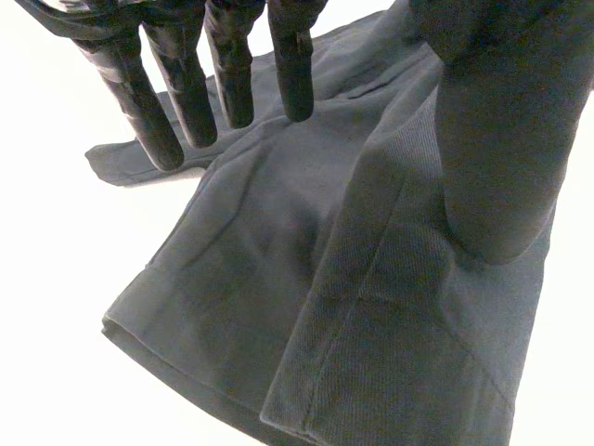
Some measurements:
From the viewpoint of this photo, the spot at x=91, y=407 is 323 mm away.
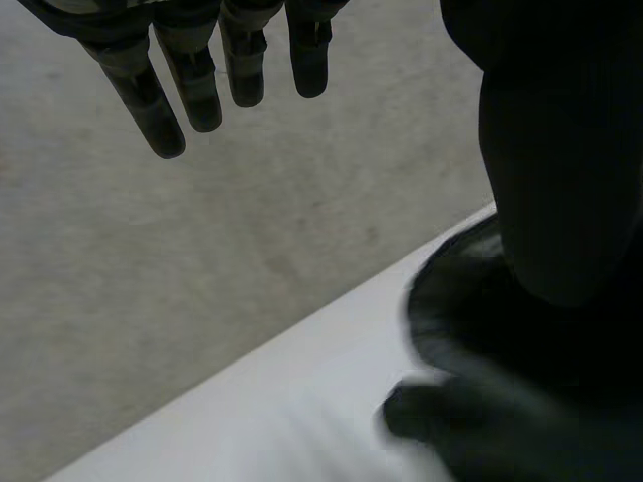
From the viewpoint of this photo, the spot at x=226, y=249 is 633 mm away.
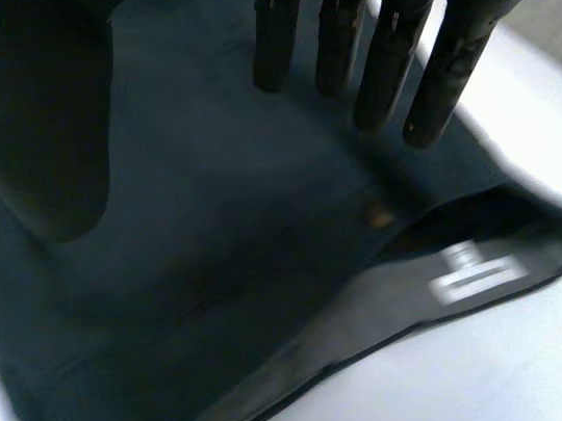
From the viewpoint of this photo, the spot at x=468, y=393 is 240 mm away.
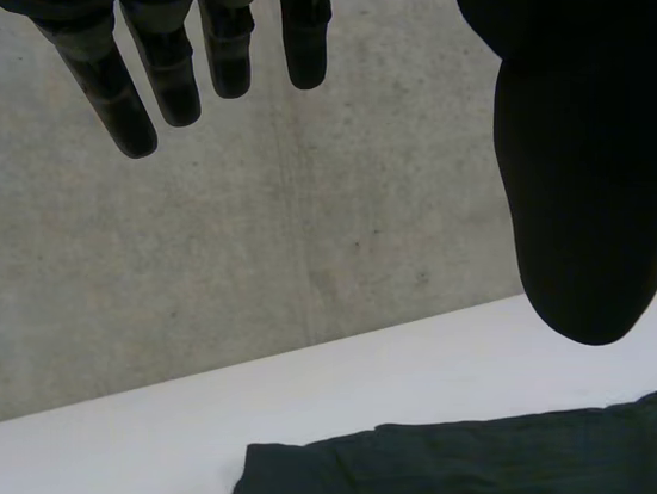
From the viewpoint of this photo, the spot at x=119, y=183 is 668 mm away.
